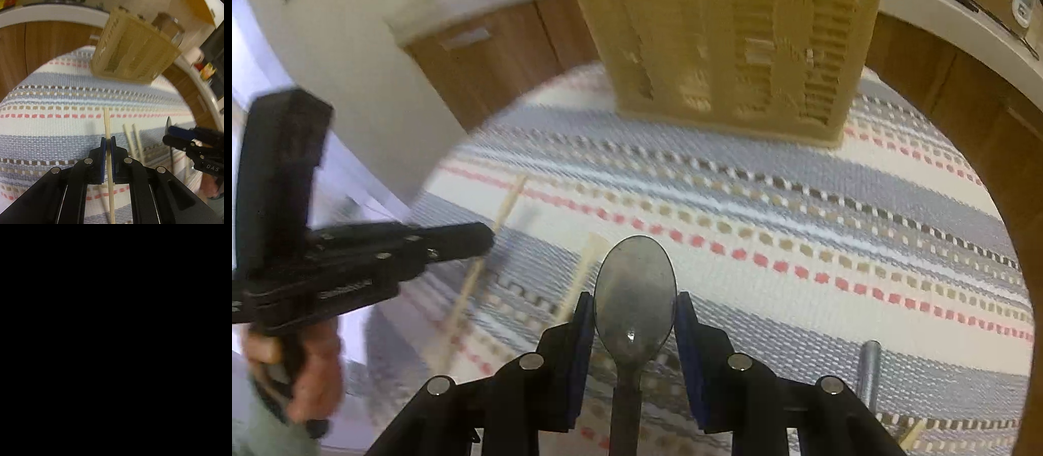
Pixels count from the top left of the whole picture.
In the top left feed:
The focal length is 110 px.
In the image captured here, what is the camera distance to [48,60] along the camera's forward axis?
0.315 meters

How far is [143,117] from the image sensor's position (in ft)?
0.720

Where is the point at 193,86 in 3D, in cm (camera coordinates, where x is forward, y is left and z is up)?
(66.8, -67.4, 21.2)

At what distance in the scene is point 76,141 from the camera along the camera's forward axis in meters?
0.141

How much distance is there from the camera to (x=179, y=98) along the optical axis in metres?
0.369

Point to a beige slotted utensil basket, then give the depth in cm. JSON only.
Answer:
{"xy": [131, 50], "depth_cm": 16.9}

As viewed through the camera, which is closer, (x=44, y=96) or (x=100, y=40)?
(x=44, y=96)

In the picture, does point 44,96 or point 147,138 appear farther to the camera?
point 147,138

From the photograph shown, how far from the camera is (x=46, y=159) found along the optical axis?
0.110 meters

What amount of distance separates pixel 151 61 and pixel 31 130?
260 mm

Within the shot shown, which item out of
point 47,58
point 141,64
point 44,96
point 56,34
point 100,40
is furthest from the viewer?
point 47,58

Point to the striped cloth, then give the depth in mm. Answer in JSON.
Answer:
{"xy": [48, 96], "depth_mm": 152}

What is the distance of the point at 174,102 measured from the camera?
1.064 feet

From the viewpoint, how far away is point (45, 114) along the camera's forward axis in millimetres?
137

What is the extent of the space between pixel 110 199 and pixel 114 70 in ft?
0.748

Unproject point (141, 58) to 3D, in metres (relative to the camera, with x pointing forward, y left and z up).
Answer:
(0.191, -0.061, 0.110)

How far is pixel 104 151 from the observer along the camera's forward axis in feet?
0.309

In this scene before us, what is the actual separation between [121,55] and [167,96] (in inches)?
8.91

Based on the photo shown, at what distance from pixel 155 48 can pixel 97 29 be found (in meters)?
0.222

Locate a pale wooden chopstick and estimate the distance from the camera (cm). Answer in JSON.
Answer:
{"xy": [107, 123], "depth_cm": 13.4}
